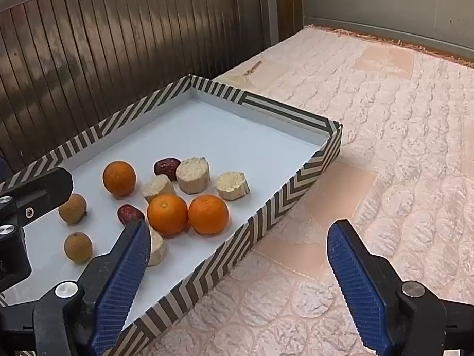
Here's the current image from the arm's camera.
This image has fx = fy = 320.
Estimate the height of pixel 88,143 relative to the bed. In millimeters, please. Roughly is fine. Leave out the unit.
20

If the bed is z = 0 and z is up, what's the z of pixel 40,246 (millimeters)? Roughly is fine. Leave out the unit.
0

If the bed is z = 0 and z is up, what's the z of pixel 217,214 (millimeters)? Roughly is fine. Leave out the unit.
20

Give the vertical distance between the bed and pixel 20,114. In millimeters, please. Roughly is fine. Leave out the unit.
36

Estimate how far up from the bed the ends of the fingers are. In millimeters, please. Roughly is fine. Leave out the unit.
96

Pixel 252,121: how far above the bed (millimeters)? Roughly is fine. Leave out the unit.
0

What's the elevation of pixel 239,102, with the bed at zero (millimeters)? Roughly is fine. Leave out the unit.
21

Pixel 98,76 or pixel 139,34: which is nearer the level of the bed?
pixel 98,76

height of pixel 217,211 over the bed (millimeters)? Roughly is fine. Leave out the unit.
22

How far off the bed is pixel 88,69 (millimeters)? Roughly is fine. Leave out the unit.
46

